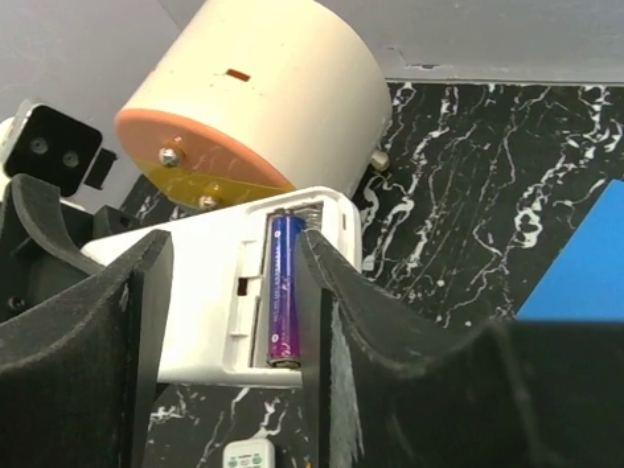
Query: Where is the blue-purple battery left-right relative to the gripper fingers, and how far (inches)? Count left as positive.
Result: -0.5
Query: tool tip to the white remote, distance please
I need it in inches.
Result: 17.4
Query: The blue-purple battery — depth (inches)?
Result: 6.3
